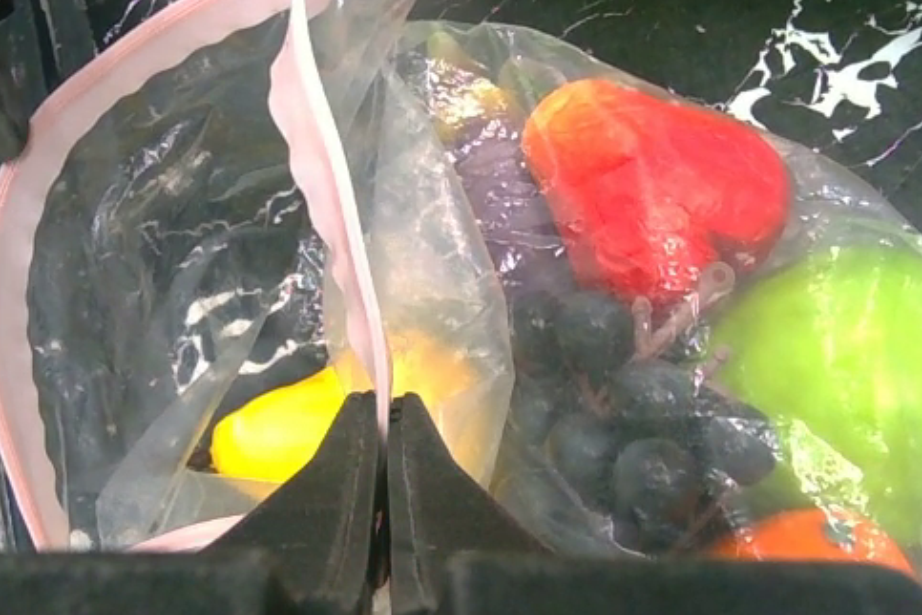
Let's figure out how wide the red fruit at (665, 184) is. In inches, please. Answer: The real-world width of the red fruit at (665, 184) is close to 2.6 inches.
please estimate depth for the red fruit at (665, 184)
In inches, please. Answer: From the viewpoint of this photo, the red fruit at (665, 184) is 8.1 inches away.
Looking at this photo, what's the depth of the green apple, in inches? Answer: The distance from the camera to the green apple is 7.1 inches.
